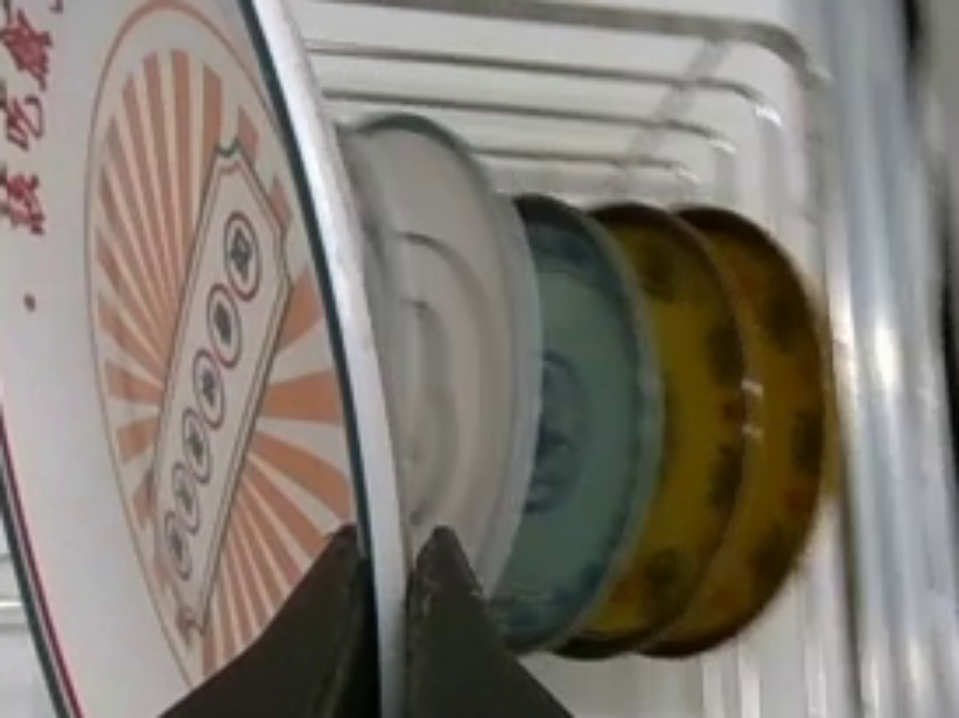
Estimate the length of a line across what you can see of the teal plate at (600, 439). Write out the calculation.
Physical span ≈ 12.3 cm
Opposite edges: (568, 632), (596, 227)
Span in pixels = √((596 − 568)² + (632 − 227)²) = 406 px
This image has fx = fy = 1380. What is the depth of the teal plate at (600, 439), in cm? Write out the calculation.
Depth = focal length × physical span / span in pixels = 1380 × 12.3 / 406 = 41.8 cm
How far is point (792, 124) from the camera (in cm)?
59.1
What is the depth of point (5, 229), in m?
0.258
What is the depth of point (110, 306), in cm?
23.8
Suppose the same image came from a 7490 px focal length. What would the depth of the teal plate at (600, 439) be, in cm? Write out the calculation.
Depth = focal length × physical span / span in pixels = 7490 × 12.3 / 406 = 226.9 cm
